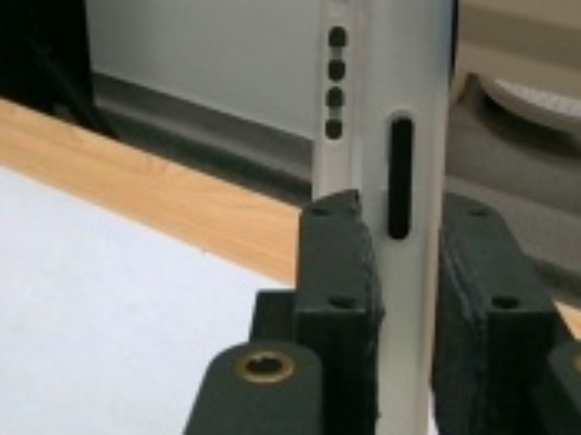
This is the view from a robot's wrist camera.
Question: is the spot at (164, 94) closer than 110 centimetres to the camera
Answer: no

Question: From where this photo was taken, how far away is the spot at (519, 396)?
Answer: about 7.7 centimetres

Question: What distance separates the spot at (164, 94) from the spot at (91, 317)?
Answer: about 151.8 centimetres

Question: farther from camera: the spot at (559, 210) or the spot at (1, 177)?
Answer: the spot at (559, 210)

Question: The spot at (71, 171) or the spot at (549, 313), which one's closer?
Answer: the spot at (549, 313)

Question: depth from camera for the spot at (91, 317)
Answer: about 39.0 centimetres

